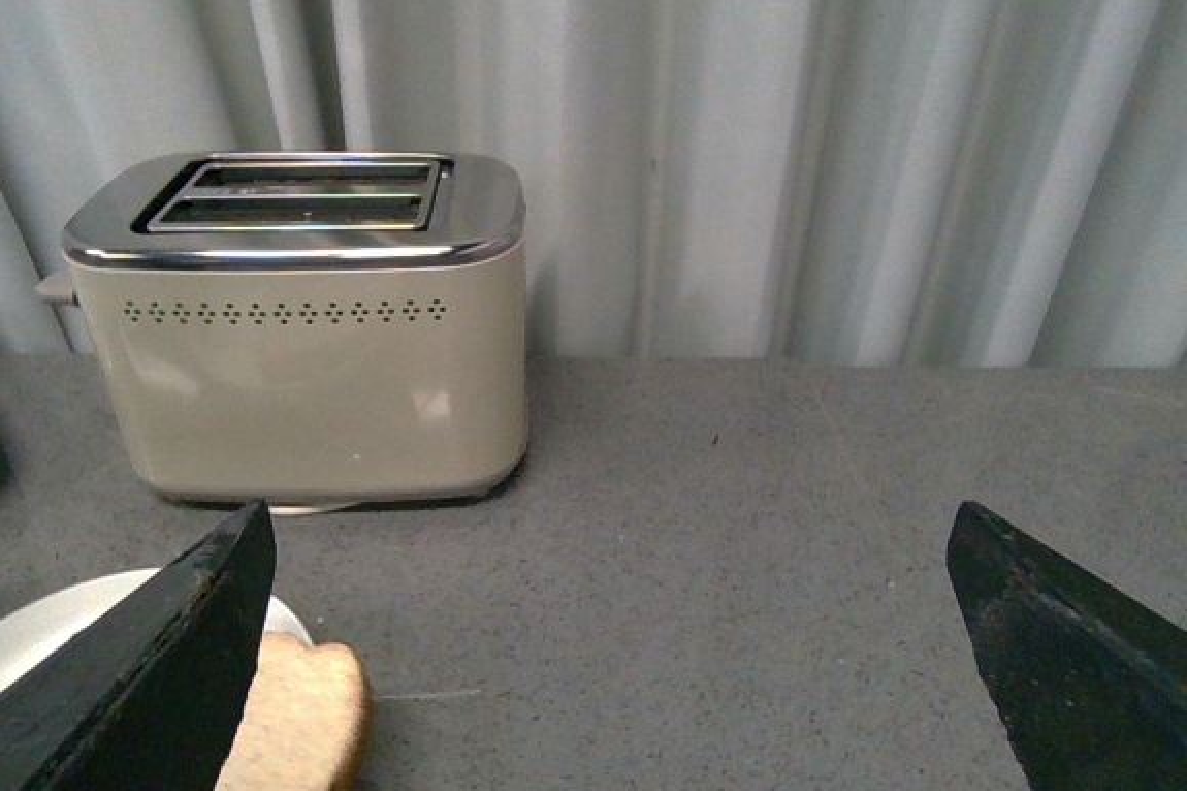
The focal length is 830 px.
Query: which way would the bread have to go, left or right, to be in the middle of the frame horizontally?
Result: right
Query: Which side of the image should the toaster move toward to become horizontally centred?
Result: right
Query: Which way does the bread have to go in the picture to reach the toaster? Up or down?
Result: up
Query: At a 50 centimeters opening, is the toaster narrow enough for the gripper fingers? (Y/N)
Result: Y
